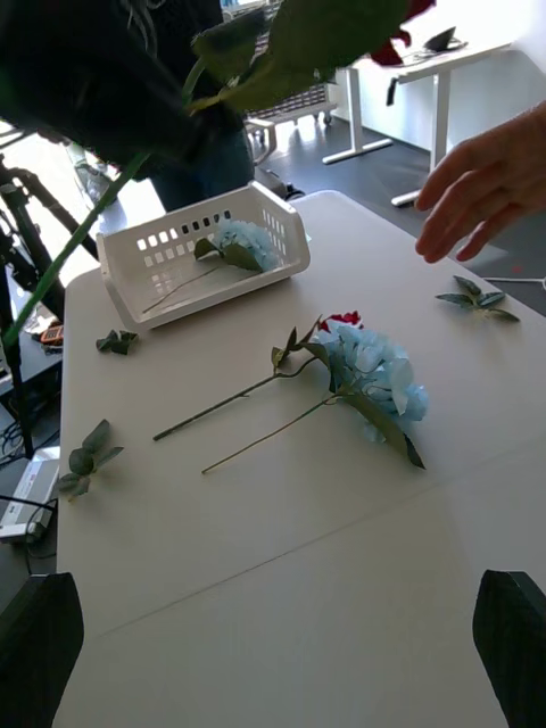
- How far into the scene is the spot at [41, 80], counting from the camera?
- About 8.3 inches
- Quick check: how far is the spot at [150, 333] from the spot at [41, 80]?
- About 24.9 inches
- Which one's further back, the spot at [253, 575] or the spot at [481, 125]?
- The spot at [481, 125]
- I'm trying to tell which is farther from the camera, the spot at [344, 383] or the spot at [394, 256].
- The spot at [394, 256]
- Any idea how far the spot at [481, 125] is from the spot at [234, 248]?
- About 100.6 inches
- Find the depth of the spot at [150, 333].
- About 32.6 inches
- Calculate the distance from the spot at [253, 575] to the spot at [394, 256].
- About 25.4 inches
